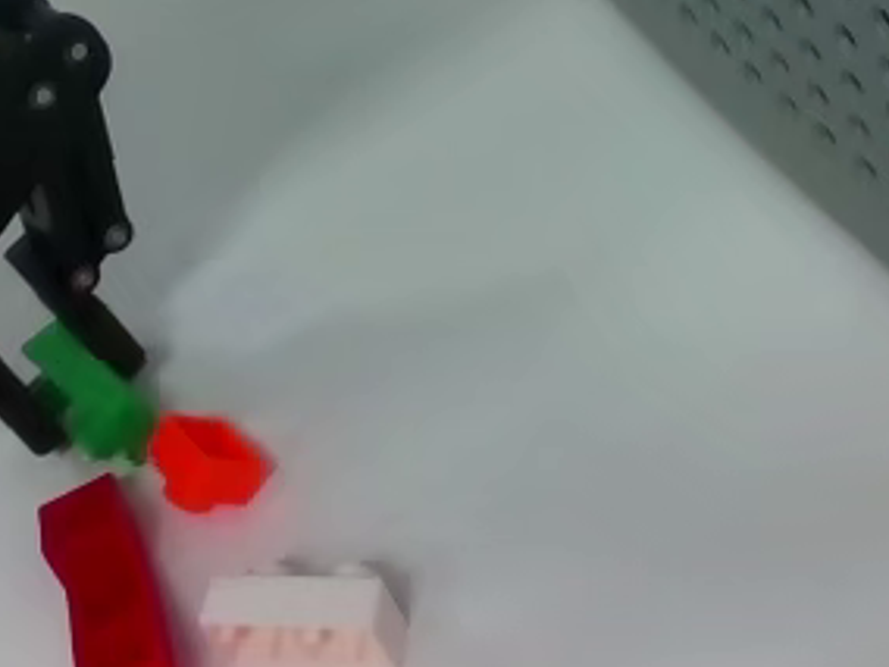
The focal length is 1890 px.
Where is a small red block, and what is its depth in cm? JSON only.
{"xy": [211, 461], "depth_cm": 33.8}
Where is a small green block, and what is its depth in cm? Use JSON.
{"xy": [114, 421], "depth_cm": 35.4}
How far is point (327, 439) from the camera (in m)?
0.348
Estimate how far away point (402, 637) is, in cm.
31.5
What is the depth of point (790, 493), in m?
0.311
